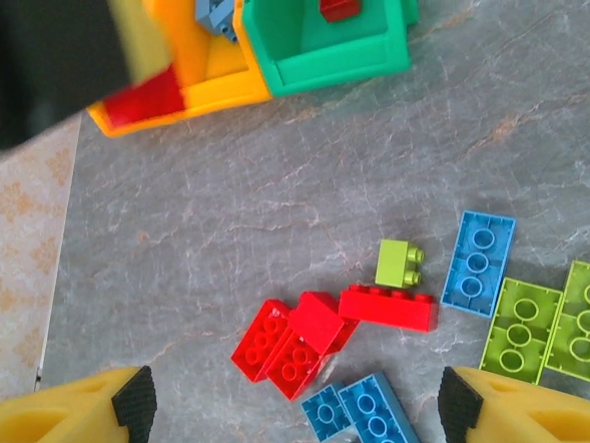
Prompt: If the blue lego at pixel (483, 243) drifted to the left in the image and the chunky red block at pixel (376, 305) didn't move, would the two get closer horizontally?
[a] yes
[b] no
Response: [a]

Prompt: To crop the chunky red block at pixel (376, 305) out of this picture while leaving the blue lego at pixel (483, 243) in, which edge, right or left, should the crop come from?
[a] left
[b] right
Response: [a]

